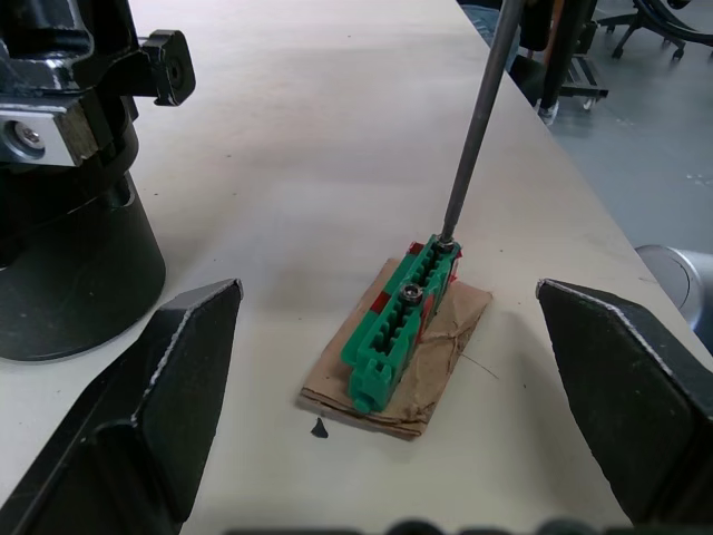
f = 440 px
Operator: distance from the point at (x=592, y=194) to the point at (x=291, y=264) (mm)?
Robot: approximately 109 mm
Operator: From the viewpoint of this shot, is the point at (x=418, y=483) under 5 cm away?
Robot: nope
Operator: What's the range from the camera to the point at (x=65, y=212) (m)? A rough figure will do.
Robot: approximately 0.08 m
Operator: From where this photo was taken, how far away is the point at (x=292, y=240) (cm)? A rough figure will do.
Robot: approximately 13 cm
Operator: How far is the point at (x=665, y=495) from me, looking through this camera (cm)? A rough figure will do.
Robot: approximately 6 cm
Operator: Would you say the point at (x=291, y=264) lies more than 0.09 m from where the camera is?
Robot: yep
